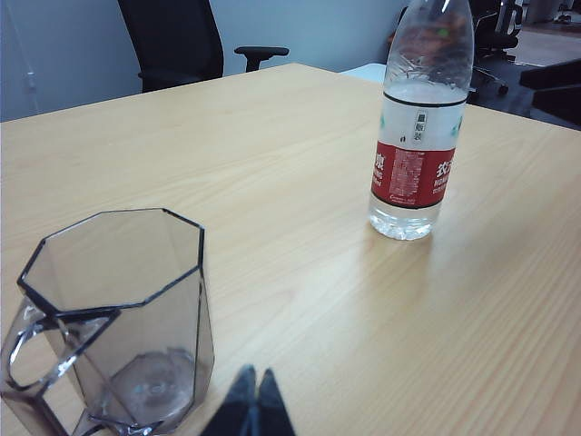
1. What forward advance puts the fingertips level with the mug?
about 2.2 inches
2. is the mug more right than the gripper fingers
no
